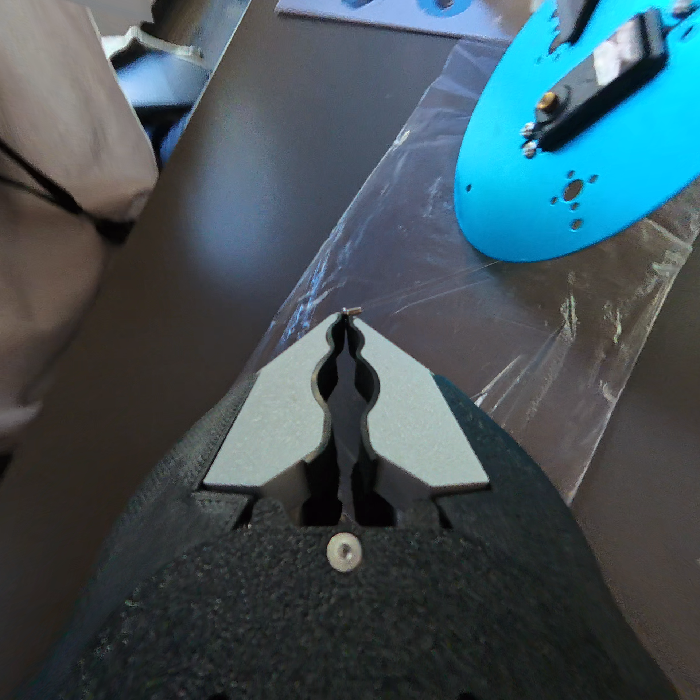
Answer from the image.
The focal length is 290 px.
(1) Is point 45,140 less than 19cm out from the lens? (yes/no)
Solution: no
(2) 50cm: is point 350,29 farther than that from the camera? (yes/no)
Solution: no
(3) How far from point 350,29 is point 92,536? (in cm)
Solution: 36.5
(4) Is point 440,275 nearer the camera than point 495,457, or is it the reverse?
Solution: point 495,457
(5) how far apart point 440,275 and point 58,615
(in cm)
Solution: 26.5
